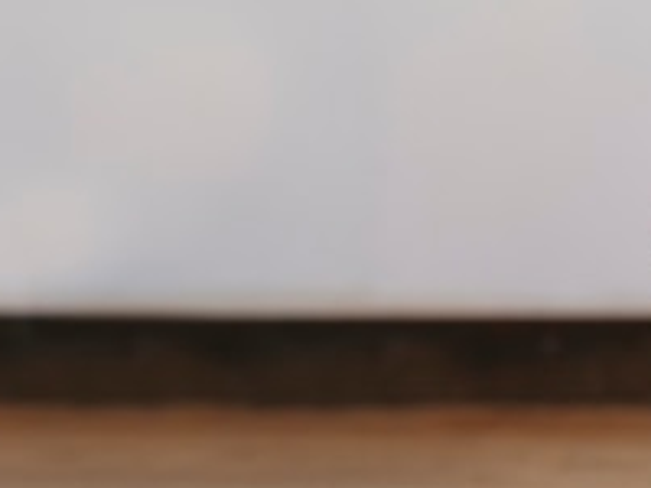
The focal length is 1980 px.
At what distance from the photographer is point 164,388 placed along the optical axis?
8.78ft

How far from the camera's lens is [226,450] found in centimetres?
242

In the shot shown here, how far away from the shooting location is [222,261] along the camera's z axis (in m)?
2.56

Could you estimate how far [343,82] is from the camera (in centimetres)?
248

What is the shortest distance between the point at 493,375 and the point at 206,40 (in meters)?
0.56

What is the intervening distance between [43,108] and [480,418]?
0.68 m

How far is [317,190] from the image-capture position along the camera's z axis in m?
2.51

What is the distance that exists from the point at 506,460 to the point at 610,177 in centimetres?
38

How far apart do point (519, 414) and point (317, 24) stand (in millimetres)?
551

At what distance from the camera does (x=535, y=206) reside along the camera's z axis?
2.44m

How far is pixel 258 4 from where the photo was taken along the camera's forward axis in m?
2.48

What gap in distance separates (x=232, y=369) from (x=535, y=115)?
0.55m

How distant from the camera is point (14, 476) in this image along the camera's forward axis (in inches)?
91.7

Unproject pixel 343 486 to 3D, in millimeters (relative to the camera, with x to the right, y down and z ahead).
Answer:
(20, 271, 2212)

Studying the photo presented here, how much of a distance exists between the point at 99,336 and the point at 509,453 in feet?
2.12

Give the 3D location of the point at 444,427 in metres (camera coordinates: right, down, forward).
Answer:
(0.15, 0.23, 2.46)

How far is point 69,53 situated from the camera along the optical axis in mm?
2556

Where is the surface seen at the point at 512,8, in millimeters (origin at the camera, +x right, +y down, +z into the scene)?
(226, -285, 2400)
